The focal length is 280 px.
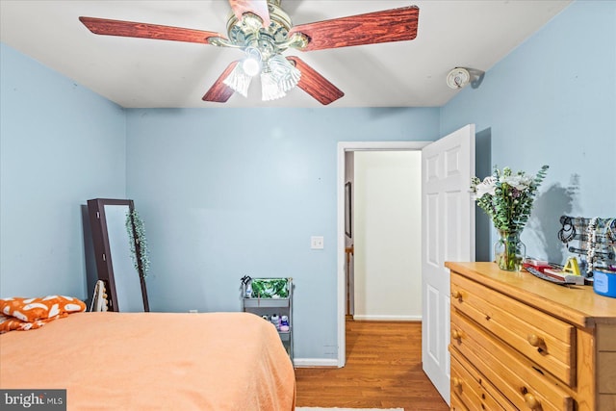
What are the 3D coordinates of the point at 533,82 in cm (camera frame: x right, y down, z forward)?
(120, -65, 151)

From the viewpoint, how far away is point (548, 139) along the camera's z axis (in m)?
1.42

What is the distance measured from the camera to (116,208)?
2.34 m

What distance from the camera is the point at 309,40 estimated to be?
47.9 inches

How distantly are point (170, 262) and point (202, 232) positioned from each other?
41 cm

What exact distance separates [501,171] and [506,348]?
3.78 ft

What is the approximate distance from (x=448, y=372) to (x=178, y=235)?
2517mm

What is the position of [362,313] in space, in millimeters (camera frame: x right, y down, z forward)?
(715, 1417, 3742)

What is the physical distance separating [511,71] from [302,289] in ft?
7.39

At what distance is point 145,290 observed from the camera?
251cm

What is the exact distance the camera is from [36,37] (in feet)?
5.16

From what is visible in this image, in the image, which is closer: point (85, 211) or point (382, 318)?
point (85, 211)

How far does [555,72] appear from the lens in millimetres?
1366

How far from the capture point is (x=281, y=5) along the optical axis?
1.29 m

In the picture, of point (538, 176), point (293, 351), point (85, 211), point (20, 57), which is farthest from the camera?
point (293, 351)

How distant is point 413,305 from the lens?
370 cm

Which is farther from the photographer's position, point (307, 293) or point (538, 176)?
point (307, 293)

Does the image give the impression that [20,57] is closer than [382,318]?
Yes

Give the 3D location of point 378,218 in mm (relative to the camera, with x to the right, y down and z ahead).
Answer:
(929, 177, 3738)

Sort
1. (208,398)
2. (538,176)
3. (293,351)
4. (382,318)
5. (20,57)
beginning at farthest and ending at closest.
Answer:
(382,318)
(293,351)
(20,57)
(538,176)
(208,398)

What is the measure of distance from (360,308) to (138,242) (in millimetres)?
2720

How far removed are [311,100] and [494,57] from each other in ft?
4.38

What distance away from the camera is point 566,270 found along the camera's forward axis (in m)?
1.13
